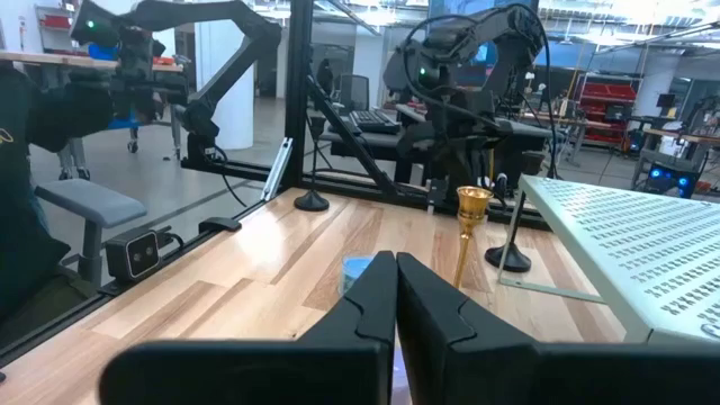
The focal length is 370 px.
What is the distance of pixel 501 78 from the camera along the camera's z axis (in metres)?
0.707

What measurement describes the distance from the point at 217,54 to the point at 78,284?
3.456m

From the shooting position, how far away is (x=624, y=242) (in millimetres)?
271

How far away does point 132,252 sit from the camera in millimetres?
395

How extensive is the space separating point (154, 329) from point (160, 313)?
2.4cm

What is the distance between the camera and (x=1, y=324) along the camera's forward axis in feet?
1.099

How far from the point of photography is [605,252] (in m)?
0.247

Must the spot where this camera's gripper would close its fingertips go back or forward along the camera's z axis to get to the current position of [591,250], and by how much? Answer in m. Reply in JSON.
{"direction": "forward", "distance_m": 0.136}

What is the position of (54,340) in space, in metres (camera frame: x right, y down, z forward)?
(-0.270, 0.120, 0.317)

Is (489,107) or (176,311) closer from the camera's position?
(176,311)

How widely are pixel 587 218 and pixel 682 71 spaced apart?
15.571 ft

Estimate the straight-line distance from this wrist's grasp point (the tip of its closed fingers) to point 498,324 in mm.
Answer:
49

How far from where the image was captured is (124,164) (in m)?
3.248

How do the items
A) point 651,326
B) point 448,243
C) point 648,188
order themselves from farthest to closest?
1. point 648,188
2. point 448,243
3. point 651,326

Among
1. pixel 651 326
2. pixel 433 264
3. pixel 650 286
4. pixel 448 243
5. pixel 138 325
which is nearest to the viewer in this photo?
pixel 651 326

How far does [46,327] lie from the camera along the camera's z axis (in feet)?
1.085

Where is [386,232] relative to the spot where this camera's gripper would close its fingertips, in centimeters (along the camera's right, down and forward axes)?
(3.5, 3.0, 51.6)

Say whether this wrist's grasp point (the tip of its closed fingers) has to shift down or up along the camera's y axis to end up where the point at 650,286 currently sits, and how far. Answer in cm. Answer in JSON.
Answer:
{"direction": "down", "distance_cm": 2.8}

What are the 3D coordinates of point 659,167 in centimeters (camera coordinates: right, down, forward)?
(273.5, -33.8, 327.4)

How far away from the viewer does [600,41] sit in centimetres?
376.5

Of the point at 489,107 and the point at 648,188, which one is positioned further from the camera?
the point at 648,188

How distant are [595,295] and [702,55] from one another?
183.57 inches

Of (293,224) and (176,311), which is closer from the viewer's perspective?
(176,311)

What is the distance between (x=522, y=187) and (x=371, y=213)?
1.042ft

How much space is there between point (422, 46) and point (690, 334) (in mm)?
484

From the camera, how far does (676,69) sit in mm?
3669

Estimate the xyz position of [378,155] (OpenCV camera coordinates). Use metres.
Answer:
(0.057, -0.146, 1.103)
